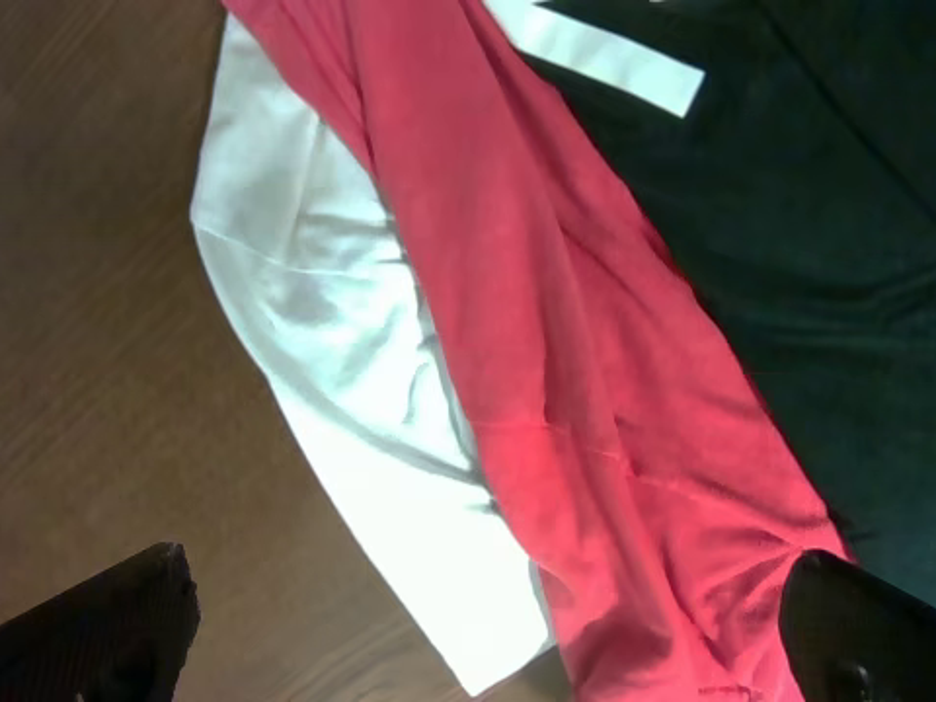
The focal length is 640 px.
Operator: For the fingers to point straight at the black cloth @ (876, 182), how much horizontal and vertical travel is needed?
Robot: Right: 0.12 m, up: 0.04 m.
Operator: Left/right offset of the red garment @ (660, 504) with respect to the end effector?
Robot: Right: 0.06 m.
